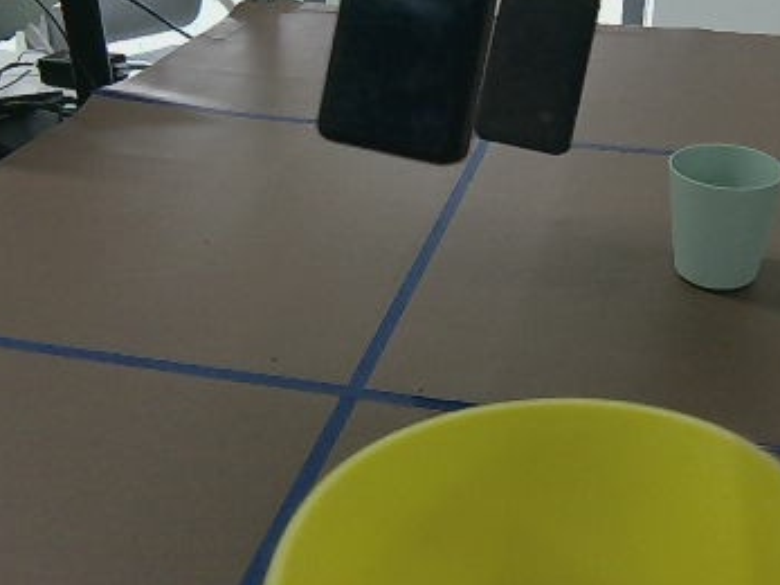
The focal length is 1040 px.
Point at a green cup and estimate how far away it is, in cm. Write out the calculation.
Location: (724, 190)
Edge pixels: (728, 145), (728, 289)
Size in the image = 289 - 145 = 144 px
Physical size ≈ 10.4 cm
Depth = focal length · physical size / size in the image = 1040 · 10.4 / 144 = 75.1 cm
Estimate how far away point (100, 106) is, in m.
1.02
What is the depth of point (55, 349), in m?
0.65
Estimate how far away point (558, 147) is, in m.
0.23
